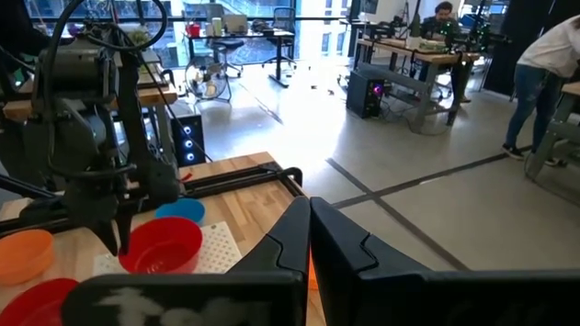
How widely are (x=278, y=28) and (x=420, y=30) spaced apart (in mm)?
2584

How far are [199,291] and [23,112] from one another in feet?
6.045

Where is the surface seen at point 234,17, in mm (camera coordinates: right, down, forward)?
(-819, -2154, 4410)

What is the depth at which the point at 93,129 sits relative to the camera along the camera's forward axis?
0.317m

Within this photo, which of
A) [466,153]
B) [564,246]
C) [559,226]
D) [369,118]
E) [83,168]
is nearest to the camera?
[83,168]

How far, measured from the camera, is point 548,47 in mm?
2346

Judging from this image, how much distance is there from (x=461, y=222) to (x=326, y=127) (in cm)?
181.3

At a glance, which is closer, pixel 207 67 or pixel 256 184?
pixel 256 184

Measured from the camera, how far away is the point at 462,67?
329.5 cm

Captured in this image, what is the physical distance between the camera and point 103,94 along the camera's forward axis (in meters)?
0.351

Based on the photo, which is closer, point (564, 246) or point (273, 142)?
point (564, 246)

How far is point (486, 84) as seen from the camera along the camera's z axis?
4825mm

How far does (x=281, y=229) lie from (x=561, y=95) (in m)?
3.100

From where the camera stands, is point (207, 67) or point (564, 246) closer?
point (564, 246)

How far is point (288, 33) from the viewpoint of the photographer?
16.014ft

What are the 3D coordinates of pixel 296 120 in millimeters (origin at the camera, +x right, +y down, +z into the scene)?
(77, -515, 3653)

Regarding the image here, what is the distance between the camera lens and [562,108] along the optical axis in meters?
2.290

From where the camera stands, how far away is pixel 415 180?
254.2 centimetres

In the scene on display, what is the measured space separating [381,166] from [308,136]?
2.949 ft

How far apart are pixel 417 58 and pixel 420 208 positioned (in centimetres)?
157.4

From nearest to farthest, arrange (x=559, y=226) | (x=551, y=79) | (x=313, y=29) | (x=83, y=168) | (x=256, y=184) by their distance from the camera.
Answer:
(x=83, y=168)
(x=256, y=184)
(x=559, y=226)
(x=551, y=79)
(x=313, y=29)

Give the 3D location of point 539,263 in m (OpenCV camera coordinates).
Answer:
(1.502, 0.604, 1.801)

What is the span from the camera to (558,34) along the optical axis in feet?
7.542
